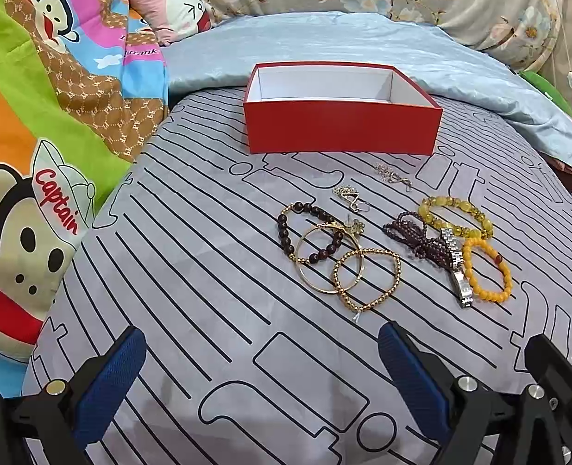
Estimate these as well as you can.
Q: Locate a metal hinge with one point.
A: no metal hinge in view
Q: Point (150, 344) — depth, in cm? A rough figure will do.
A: 18
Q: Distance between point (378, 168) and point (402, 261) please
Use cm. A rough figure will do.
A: 12
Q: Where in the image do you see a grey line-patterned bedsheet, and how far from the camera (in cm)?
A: (213, 312), 20 cm
